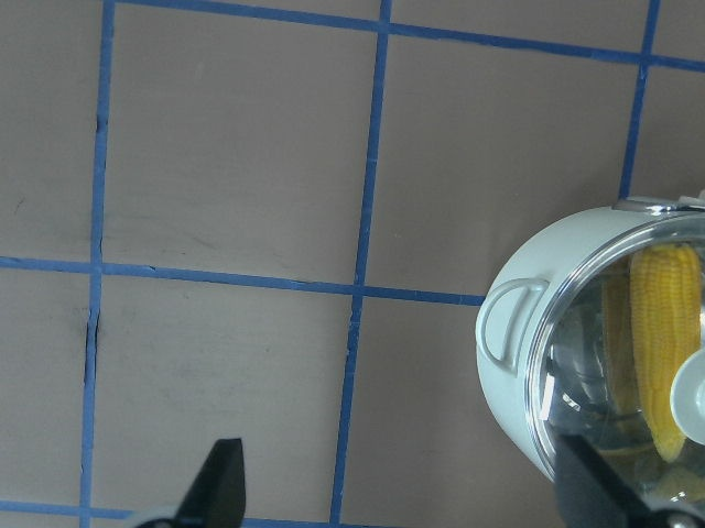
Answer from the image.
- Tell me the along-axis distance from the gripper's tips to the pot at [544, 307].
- About 199 mm
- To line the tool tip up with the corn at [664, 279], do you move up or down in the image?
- Up
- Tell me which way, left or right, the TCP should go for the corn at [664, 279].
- Right
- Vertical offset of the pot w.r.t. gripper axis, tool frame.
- Up 7 mm
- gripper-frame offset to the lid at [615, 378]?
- Right 217 mm, down 73 mm and forward 284 mm
